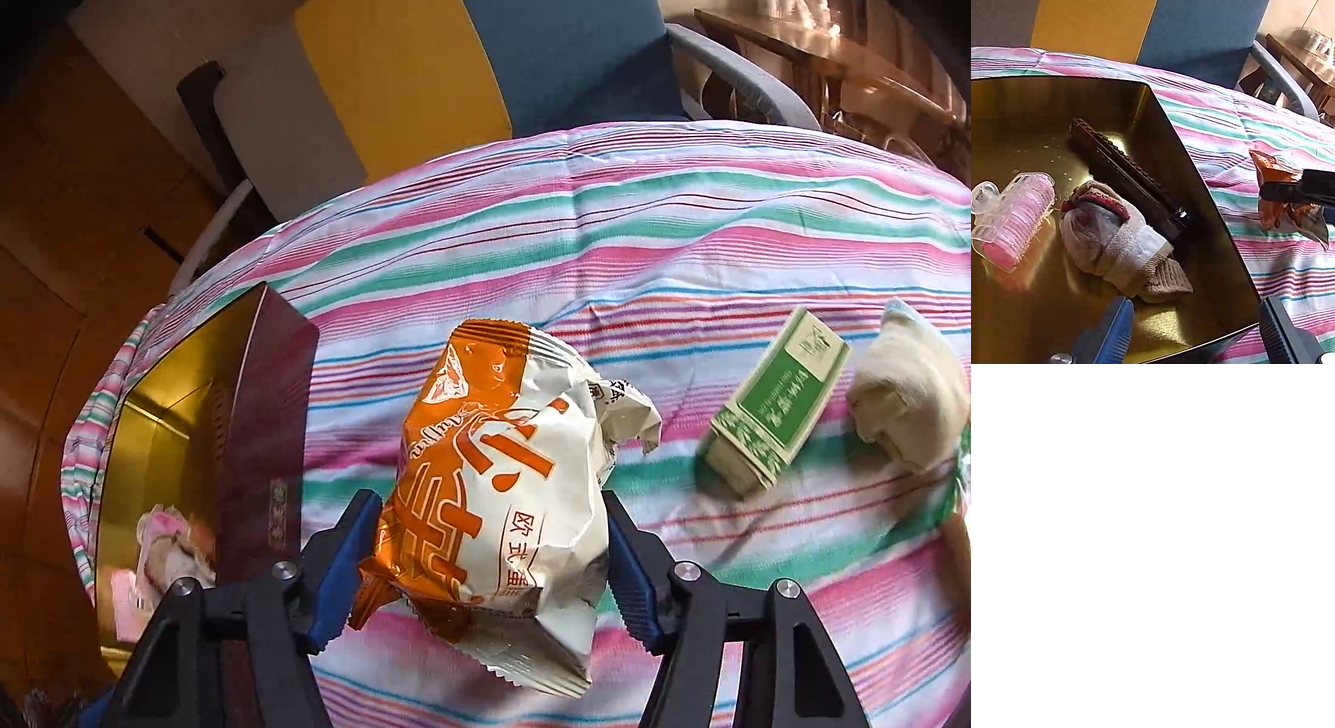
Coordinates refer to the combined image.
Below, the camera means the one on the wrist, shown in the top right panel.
A ruler laid along the rolled sock at pixel (1115,234) would read about 93 millimeters.
Measured from the camera, the gold tin box at pixel (1182,156) is 241 millimeters away.
